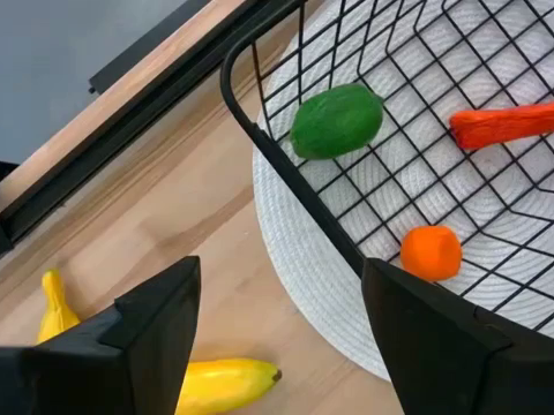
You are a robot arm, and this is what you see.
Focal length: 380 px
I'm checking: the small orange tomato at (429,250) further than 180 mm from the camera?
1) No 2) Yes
2)
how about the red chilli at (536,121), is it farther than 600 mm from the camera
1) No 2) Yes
1)
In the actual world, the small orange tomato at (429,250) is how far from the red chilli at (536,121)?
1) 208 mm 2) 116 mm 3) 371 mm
2)
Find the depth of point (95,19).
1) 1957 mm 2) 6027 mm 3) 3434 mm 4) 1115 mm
4)
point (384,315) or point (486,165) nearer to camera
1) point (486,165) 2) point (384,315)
2)
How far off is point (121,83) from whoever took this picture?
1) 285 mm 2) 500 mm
1)
